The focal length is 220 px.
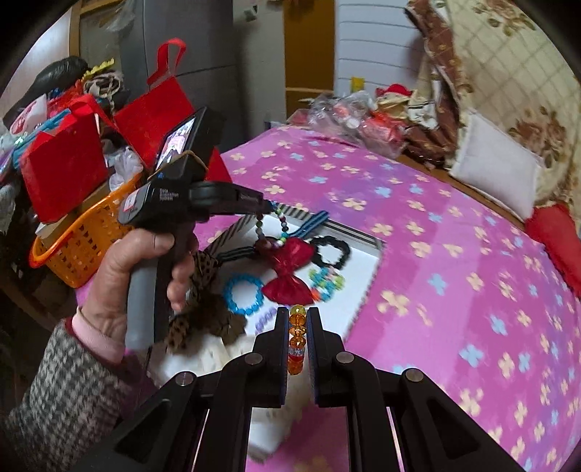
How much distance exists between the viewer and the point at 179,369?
22.8cm

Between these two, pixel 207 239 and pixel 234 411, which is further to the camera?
pixel 207 239

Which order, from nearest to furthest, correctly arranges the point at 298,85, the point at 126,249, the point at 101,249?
the point at 126,249 → the point at 101,249 → the point at 298,85

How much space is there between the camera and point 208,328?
0.815ft

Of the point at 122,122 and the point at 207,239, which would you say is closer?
the point at 122,122

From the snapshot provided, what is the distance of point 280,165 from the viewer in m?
0.566

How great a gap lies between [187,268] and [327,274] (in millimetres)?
192

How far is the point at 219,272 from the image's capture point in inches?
12.87

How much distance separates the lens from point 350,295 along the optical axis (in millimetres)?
301

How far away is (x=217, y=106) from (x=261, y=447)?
161.4 cm

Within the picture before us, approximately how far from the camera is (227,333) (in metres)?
0.248

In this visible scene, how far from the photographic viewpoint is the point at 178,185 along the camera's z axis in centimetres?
14.1

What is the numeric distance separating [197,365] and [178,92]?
15.40 inches

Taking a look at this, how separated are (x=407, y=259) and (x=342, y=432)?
11.20 inches

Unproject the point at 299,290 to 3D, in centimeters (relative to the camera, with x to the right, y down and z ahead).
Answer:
(0.9, 4.4, 29.2)

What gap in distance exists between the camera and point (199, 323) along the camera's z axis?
0.254 metres

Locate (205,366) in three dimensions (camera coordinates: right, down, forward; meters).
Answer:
(-0.093, 0.116, 0.205)

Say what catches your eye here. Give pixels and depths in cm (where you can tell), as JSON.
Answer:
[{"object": "orange bead bracelet", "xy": [297, 338]}, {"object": "red bow", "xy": [289, 271], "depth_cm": 31.2}, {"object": "orange basket", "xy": [84, 247]}, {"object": "pink bedspread", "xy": [454, 218], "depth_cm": 42.6}]
